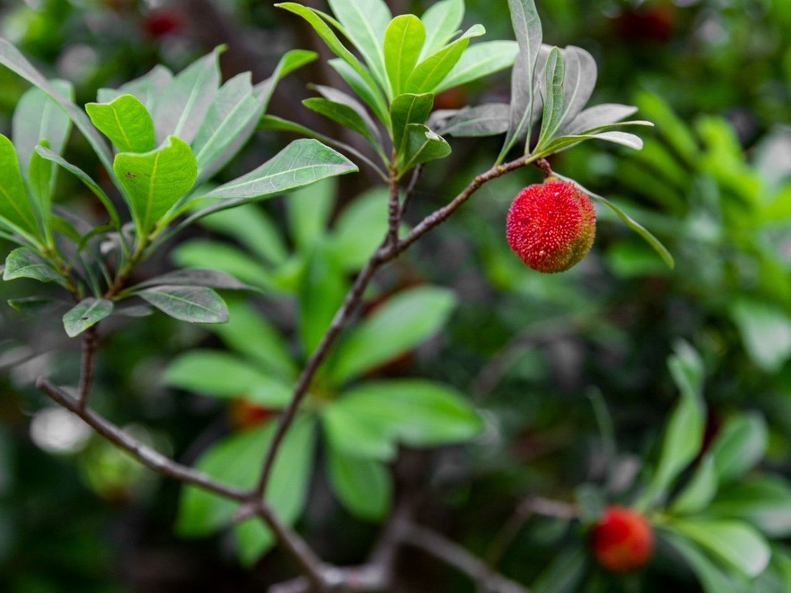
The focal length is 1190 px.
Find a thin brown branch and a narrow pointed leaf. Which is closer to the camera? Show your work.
Thin brown branch: pixel (355, 301), depth ≈ 31.8 cm
Narrow pointed leaf: pixel (282, 174), depth ≈ 28.0 cm
Comparison: 28.0 < 31.8
Closer to the camera: narrow pointed leaf
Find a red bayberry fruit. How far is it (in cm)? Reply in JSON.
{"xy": [551, 225], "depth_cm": 29.1}
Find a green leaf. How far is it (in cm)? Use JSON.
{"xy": [678, 430], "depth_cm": 45.2}
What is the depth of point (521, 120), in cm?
29.5
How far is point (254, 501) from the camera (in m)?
0.365
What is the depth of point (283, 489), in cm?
49.8
